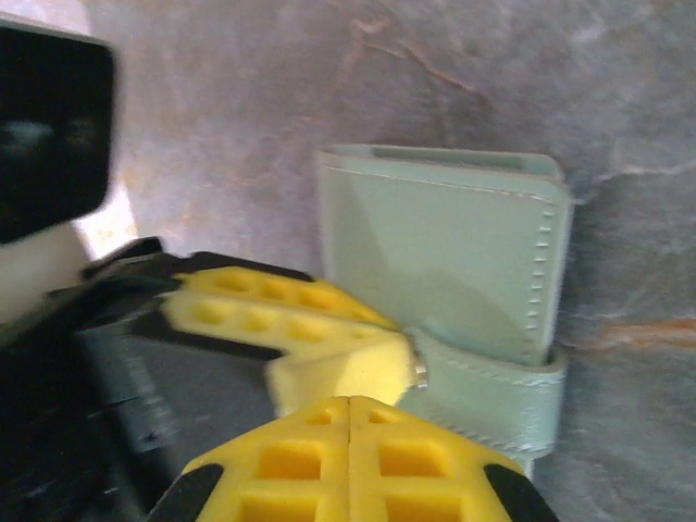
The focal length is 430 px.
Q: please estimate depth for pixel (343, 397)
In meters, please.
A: 0.088 m
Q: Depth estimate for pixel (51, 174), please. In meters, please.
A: 0.095 m
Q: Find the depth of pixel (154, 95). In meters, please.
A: 0.304 m
